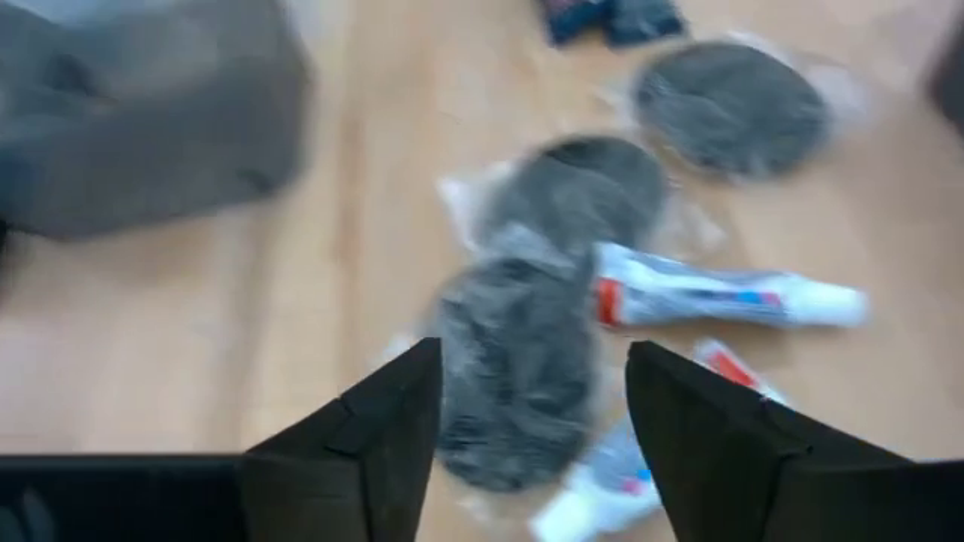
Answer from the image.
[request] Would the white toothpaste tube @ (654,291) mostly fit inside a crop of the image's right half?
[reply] yes
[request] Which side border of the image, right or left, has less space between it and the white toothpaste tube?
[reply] right
